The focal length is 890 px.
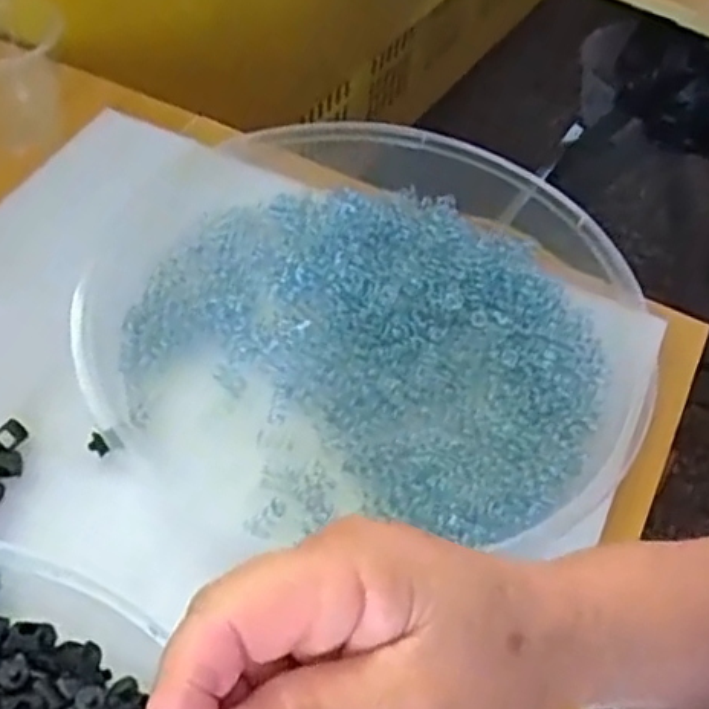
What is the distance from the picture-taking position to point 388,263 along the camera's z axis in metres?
0.436

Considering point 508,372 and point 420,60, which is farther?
point 420,60

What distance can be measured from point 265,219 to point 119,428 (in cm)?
13.9

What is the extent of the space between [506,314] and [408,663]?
0.241m

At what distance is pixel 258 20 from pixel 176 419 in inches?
43.27

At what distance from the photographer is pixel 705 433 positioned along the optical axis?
3.901ft

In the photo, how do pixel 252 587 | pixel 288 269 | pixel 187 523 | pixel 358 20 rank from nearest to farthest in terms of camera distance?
pixel 252 587 < pixel 187 523 < pixel 288 269 < pixel 358 20

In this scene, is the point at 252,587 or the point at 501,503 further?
the point at 501,503

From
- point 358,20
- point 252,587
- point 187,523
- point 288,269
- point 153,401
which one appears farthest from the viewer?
point 358,20

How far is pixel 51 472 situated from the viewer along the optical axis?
35.5 centimetres

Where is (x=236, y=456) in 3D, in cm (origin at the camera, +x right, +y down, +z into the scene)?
(-4.9, 4.2, 36.8)

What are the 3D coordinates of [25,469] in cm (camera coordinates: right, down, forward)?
(-13.0, 4.5, 35.5)

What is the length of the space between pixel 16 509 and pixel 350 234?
203 millimetres

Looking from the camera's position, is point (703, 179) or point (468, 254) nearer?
point (468, 254)

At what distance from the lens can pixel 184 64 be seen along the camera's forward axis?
142.0 centimetres

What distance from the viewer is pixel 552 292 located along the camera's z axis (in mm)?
434

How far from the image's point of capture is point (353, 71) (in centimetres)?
148.0

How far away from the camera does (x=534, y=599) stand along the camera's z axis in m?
0.228

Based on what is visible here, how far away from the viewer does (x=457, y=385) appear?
396mm

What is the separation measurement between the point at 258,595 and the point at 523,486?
183mm

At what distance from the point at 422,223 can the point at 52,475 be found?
217mm

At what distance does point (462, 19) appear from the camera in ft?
4.704

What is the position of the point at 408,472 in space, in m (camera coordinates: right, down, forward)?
(0.022, 0.048, 0.361)
